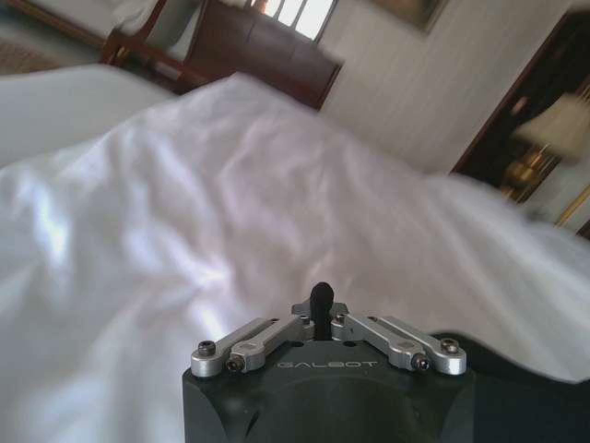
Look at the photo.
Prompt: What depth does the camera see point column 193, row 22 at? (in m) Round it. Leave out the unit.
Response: 2.9

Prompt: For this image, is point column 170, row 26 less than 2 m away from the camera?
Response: no

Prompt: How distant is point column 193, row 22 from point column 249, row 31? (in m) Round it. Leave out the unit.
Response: 0.5

